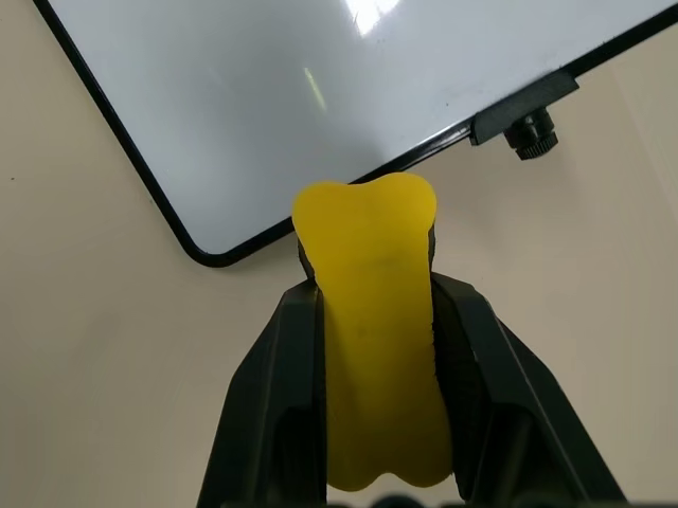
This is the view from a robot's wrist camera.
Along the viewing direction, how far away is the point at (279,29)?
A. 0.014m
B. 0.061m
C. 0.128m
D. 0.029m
C
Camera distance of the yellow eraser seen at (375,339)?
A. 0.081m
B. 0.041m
A
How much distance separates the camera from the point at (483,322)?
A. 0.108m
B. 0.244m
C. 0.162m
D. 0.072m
D
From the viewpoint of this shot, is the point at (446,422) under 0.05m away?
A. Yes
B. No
B
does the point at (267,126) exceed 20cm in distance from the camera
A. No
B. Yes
A
